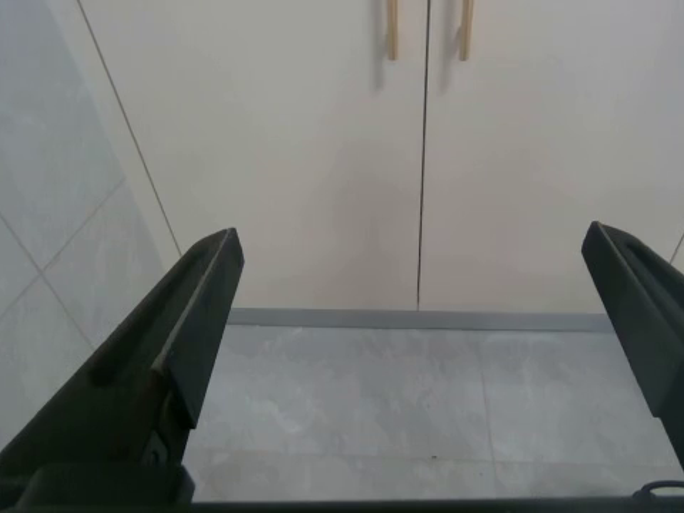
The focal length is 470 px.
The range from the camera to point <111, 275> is 69cm.
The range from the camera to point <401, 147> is 66cm.
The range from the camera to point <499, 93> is 59cm.
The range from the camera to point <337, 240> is 79cm.
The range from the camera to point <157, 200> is 76cm.
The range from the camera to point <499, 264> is 79cm.
